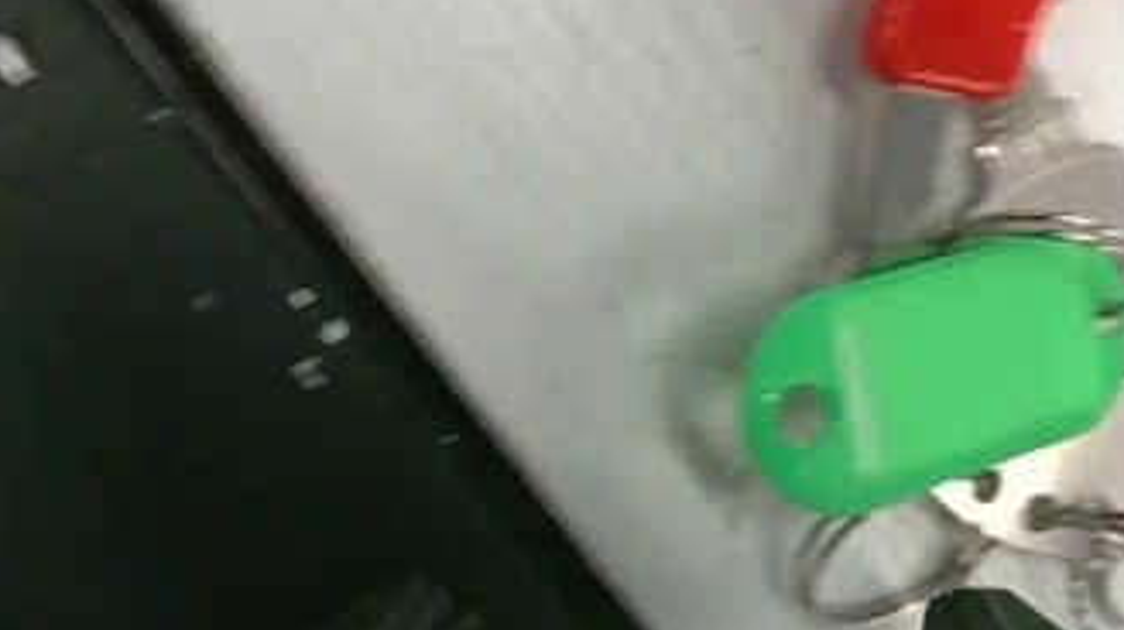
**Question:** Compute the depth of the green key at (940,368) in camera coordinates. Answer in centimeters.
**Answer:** I'd say 14.5 cm.

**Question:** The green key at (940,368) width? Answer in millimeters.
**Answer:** I'd put it at 22 mm.

